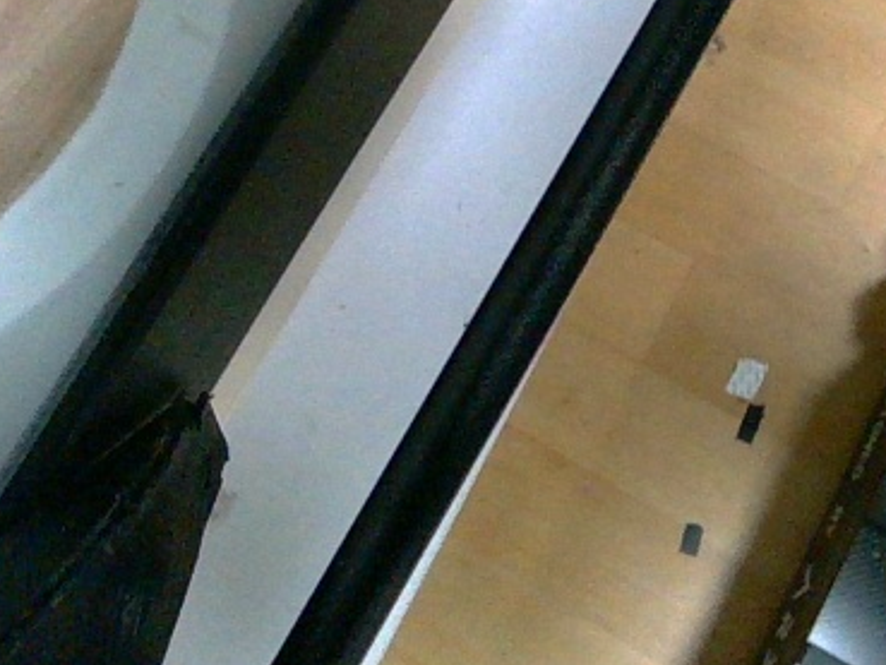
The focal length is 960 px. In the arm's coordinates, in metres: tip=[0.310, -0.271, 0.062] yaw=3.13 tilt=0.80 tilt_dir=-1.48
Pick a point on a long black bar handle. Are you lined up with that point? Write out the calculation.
Long black bar handle: at (524, 313)
Spot straight below the gripper: (586, 467)
Error right in the picture: about -0.006 m
Error up in the picture: about 0.010 m
Picture right, in the arm's axes = (cos(yaw), sin(yaw)) = (cos(3.13), sin(3.13)) = (-1.000, 0.012)
Picture up, in the arm's axes = (-sin(yaw), cos(yaw)) = (-0.012, -1.000)
Move = error right * picture right + error up * picture up = -0.006 * (-1.000, 0.012) + 0.010 * (-0.012, -1.000) = (0.006, -0.010) m
Target = tip + move = (0.310, -0.271) + (0.006, -0.010) = (0.316, -0.281) m
Length of the move = sqrt(0.006^2 + (-0.010)^2) = 0.012 m
Lined up (within 0.02 m)? 0.012 < 0.02, so yes
